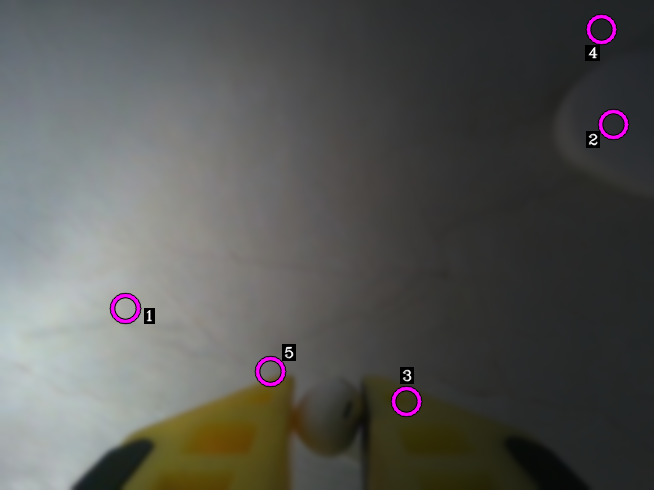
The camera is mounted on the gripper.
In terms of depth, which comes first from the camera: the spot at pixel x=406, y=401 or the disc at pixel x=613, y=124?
It's the spot at pixel x=406, y=401.
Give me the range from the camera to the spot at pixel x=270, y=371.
Its depth is about 0.195m.
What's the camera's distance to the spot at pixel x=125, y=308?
0.211m or so.
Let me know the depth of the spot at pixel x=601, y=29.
0.155m.
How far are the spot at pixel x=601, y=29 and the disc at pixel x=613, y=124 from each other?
approx 0.050m
